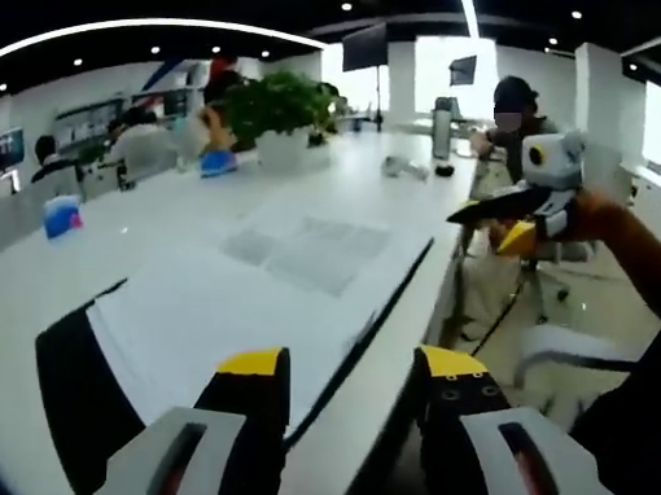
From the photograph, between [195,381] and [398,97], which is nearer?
[195,381]

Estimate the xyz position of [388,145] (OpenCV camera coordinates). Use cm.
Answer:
(27.3, -48.6, 122.8)

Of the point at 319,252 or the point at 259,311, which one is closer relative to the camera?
the point at 259,311

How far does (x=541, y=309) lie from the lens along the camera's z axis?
1.22 meters

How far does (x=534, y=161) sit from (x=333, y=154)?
85.5 centimetres

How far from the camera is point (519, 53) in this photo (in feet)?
10.83

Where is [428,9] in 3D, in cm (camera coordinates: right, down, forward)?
(162.4, -408.9, 316.0)

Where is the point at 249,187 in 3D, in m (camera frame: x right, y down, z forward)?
(-0.205, -0.150, 0.660)

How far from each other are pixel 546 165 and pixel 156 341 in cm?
45.0

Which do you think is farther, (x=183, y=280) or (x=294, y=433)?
(x=183, y=280)

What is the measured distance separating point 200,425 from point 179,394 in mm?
147

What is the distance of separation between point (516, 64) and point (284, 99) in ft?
18.16

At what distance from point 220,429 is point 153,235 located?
485mm

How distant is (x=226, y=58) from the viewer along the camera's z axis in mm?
4688

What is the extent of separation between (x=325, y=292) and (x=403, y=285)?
0.08 m

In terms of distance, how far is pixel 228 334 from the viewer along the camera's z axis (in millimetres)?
220

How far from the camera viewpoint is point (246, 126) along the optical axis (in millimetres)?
683

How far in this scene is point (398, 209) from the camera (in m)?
0.48

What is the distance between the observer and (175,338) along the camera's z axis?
0.705 ft

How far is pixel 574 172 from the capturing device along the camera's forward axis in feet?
0.69

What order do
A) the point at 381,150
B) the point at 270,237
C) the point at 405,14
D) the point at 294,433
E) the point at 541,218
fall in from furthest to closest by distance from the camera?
1. the point at 405,14
2. the point at 381,150
3. the point at 270,237
4. the point at 541,218
5. the point at 294,433

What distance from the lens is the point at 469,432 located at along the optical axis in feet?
0.17

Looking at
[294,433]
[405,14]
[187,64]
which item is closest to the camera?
[294,433]
